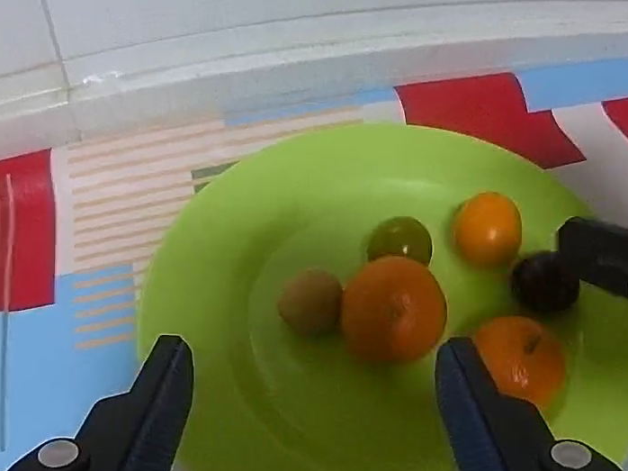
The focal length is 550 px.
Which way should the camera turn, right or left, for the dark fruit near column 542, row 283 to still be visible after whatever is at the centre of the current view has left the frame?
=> right
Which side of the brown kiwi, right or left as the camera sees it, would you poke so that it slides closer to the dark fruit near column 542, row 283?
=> left
